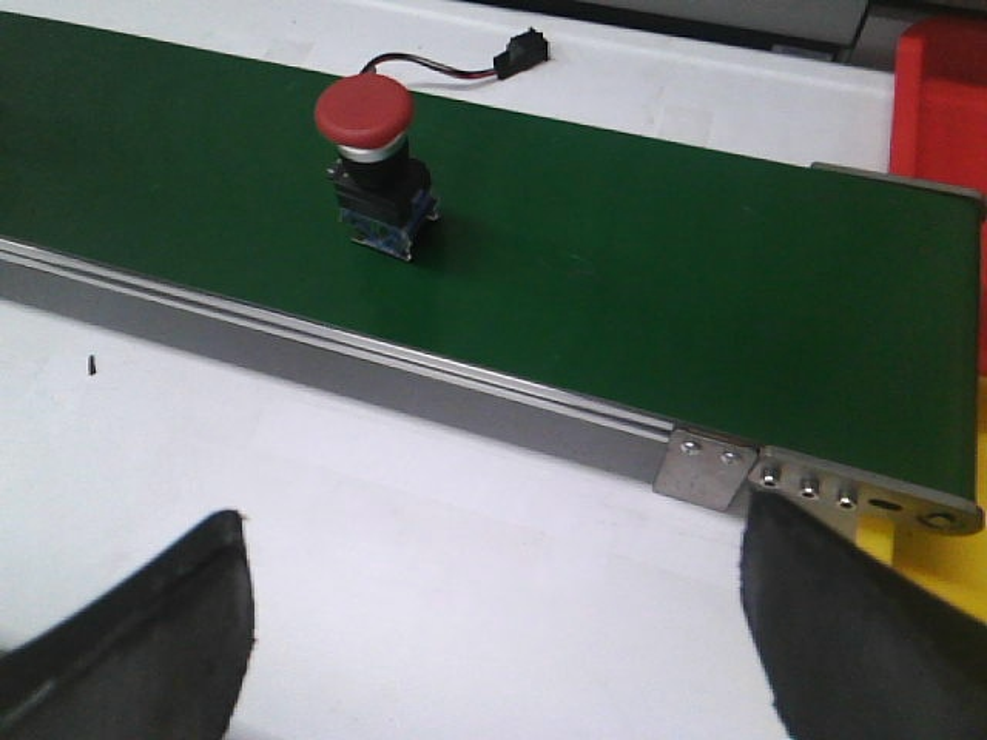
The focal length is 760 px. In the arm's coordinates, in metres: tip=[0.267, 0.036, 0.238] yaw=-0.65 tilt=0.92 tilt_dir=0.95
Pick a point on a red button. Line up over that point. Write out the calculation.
Red button: at (364, 108)
Where the gripper would land: (527, 709)
Error right in the image ≈ -0.052 m
Error up in the image ≈ 0.195 m
Image right, in the arm's axes = (cos(yaw), sin(yaw)) = (cos(-0.65), sin(-0.65)) = (0.796, -0.605)
Image up, in the arm's axes = (-sin(yaw), cos(yaw)) = (0.605, 0.796)
Move = error right * image right + error up * image up = -0.052 * (0.796, -0.605) + 0.195 * (0.605, 0.796) = (0.077, 0.187) m
Target = tip + move = (0.267, 0.036) + (0.077, 0.187) = (0.344, 0.223) m
Distance to move = sqrt(0.077^2 + 0.187^2) = 0.202 m
Already lined up (within 0.02 m)? 0.202 >= 0.02, so no
